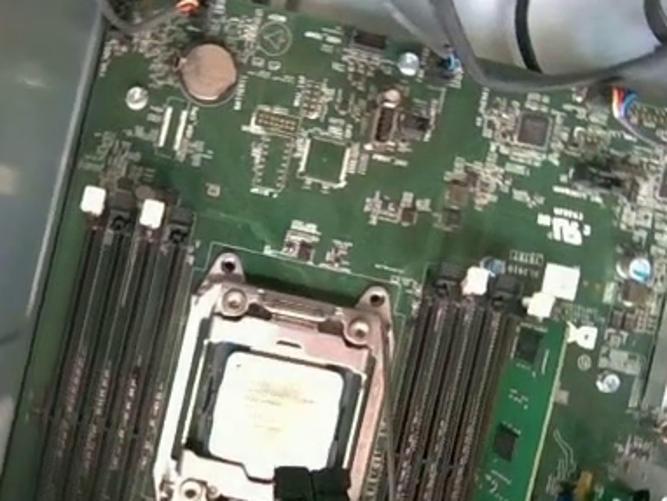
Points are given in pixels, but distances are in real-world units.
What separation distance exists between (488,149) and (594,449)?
0.120 metres

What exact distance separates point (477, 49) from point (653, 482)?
0.165 m

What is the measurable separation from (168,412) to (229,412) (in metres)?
0.023

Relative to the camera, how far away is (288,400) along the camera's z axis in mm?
246

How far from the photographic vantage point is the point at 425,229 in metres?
0.260

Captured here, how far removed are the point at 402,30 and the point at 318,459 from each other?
0.165 meters

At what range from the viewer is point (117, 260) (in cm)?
24.2

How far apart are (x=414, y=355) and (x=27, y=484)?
0.486 ft

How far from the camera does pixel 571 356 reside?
0.269 meters

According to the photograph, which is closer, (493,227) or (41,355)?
(41,355)

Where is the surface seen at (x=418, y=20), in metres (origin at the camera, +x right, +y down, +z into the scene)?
(0.033, -0.090, 0.272)

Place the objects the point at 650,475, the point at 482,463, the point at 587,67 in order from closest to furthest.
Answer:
the point at 650,475 → the point at 482,463 → the point at 587,67

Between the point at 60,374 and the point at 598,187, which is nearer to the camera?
the point at 60,374

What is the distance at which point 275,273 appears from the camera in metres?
0.253

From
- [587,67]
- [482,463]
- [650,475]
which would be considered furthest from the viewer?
[587,67]

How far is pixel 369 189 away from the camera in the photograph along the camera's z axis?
10.13 inches

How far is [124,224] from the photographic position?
0.234m

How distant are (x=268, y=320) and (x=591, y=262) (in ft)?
0.404

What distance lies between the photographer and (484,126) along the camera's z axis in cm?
26.3

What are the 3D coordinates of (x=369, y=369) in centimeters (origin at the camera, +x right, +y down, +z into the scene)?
(1.3, 4.3, 25.4)

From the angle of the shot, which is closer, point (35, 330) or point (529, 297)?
point (35, 330)

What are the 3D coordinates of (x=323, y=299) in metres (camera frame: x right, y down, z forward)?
(-0.004, 0.018, 0.256)

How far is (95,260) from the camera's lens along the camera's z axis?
242 millimetres
